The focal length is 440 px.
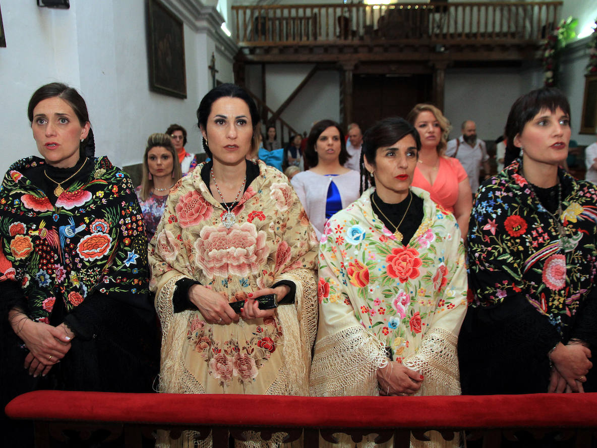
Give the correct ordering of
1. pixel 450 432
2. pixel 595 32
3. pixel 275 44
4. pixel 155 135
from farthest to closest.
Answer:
pixel 275 44 > pixel 595 32 > pixel 155 135 > pixel 450 432

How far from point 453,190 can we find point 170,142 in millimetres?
2251

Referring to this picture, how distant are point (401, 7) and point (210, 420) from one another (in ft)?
46.2

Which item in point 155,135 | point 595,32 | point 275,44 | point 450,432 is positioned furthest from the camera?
point 275,44

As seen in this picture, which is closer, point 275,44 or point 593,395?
point 593,395

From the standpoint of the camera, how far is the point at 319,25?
13.1m

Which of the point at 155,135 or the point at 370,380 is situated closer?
the point at 370,380

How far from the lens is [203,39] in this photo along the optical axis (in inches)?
353

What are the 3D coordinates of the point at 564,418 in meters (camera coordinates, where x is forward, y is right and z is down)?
(1.15, 0.69, 0.51)

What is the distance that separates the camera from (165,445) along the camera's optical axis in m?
1.75

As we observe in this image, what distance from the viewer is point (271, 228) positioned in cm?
185

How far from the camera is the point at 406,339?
1820 mm

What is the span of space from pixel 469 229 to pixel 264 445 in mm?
1247

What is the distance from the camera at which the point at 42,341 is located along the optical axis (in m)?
1.62

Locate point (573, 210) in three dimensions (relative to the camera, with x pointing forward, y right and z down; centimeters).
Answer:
(185, 115, -6)

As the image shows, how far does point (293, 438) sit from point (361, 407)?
0.67ft

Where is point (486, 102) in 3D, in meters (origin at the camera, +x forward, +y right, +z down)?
(15.21, 6.50, -4.18)

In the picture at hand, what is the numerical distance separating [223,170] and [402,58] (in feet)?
40.4

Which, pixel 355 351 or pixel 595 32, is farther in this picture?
pixel 595 32

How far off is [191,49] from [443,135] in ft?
22.4

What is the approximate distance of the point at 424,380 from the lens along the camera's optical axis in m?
1.71

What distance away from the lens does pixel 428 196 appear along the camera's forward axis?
2038 mm

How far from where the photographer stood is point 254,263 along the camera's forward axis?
183 centimetres
